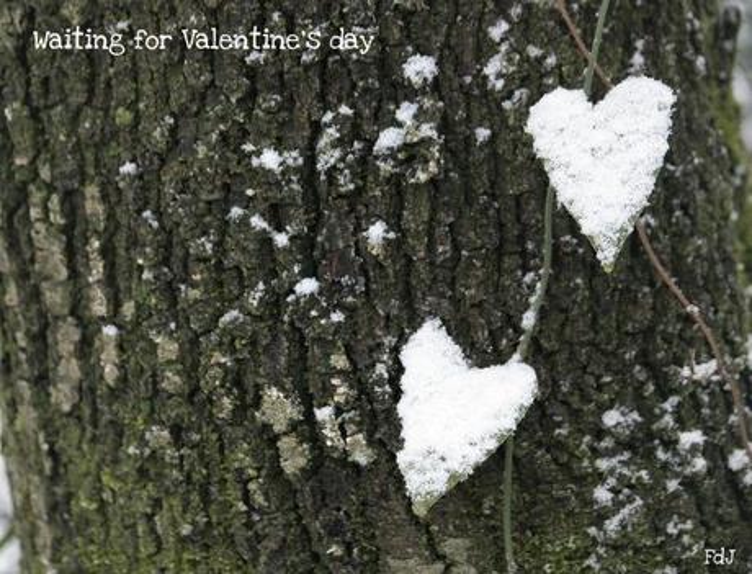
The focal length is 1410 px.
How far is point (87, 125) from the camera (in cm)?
54.6
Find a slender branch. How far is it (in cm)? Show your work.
Location: (543, 277)
Endpoints: (522, 360), (553, 190)
Span in the image = √((553 - 522)² + (360 - 190)²) = 173 px
Physical span ≈ 6.5 cm
Depth = focal length × physical span / span in the image = 1410 × 6.5 / 173 = 53.0 cm
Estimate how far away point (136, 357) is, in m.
0.557
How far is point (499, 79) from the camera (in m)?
0.526
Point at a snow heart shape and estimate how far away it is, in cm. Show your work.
Location: (453, 412)
Endpoints: (420, 515), (461, 352)
Span in the image = √((461 - 420)² + (515 - 352)²) = 168 px
Physical span ≈ 6.1 cm
Depth = focal length × physical span / span in the image = 1410 × 6.1 / 168 = 51.2 cm
